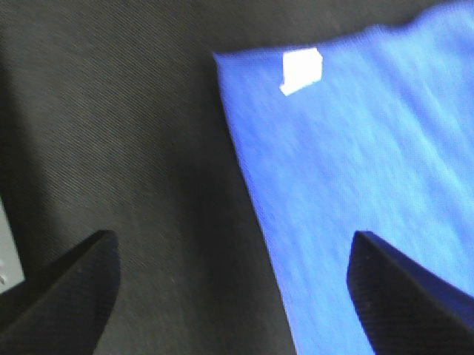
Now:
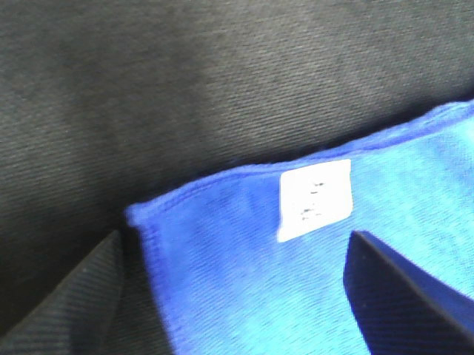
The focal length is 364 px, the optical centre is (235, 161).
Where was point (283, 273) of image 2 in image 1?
[283, 110]
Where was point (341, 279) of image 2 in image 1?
[314, 119]
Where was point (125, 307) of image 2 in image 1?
[208, 110]
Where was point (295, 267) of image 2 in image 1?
[290, 108]
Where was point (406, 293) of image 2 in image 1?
on the gripper
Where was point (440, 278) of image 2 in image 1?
[373, 129]
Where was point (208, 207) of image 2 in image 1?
[249, 70]
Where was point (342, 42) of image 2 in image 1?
out of view
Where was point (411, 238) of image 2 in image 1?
[357, 105]
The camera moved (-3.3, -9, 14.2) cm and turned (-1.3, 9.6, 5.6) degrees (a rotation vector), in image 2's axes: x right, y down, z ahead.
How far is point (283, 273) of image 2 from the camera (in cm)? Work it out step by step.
Same point in image 1: (283, 110)
Lens distortion: small
With the camera's turn undone = (283, 110) rotated by (1.3, -9.6, -5.6) degrees = (216, 100)
Shift in y = 100 - 273 = -173 px
Pixels from centre = 100 - 161 = -61 px
Depth = (focal length * move down - pixels from centre * move ahead) / shift = (364 * (-9) - (-61) * 14.2) / (-173) = (-3276 - (-866.2)) / (-173) = -2409.8 / (-173) = 13.9 cm
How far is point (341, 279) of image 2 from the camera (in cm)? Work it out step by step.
Same point in image 1: (314, 119)
Lens distortion: small
With the camera's turn undone = (314, 119) rotated by (1.3, -9.6, -5.6) degrees = (247, 107)
Shift in y = 107 - 279 = -172 px
Pixels from centre = 107 - 161 = -54 px
Depth = (focal length * move down - pixels from centre * move ahead) / shift = (364 * (-9) - (-54) * 14.2) / (-172) = (-3276 - (-766.8)) / (-172) = -2509.2 / (-172) = 14.6 cm
